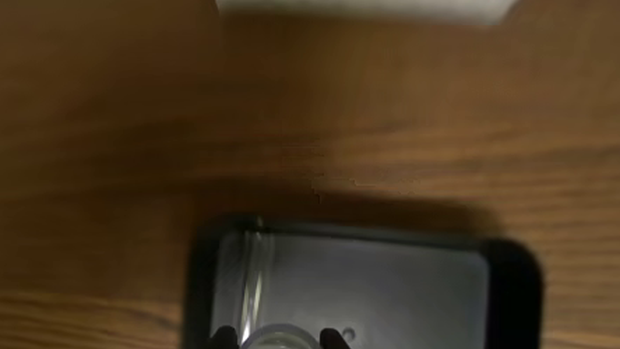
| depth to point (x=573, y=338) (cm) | 28.3 |
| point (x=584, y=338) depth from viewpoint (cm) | 28.3 |
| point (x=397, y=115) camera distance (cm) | 29.4 |
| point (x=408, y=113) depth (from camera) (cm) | 29.5 |
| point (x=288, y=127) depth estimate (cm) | 28.7 |
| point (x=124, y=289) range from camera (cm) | 26.5 |
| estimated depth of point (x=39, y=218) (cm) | 26.7 |
